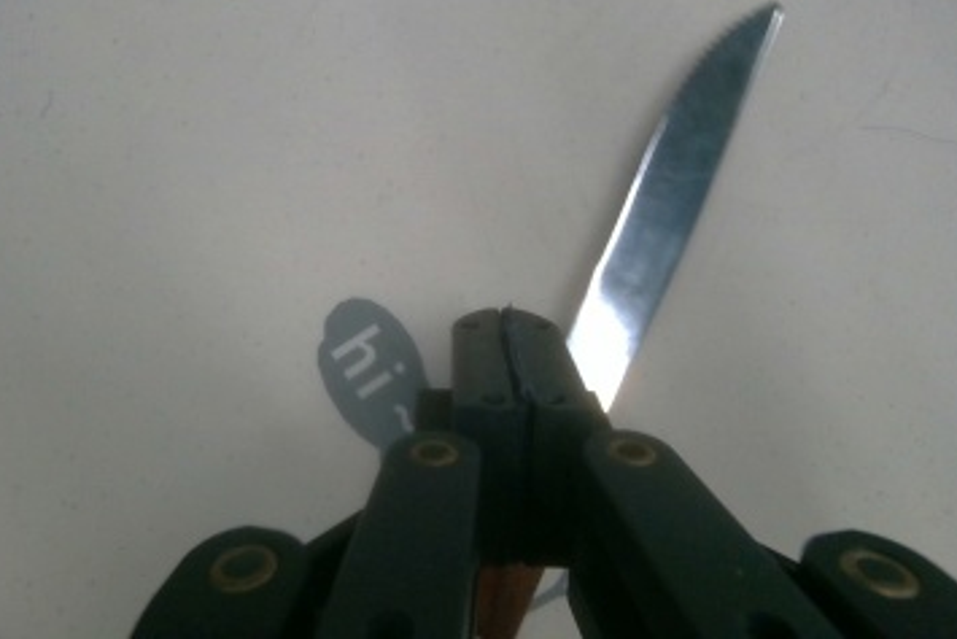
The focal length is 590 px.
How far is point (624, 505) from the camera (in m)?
0.06
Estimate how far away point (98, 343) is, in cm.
10.6
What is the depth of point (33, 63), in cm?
10.9
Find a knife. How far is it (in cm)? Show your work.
Location: (669, 206)
Edges: (634, 181), (702, 209)
Size in pixels = sqrt((702 - 634)^2 + (209 - 181)^2) = 74 px
Actual size: about 1.6 cm
Depth = focal length * actual size / size in pixels = 590 * 1.6 / 74 = 12.8 cm
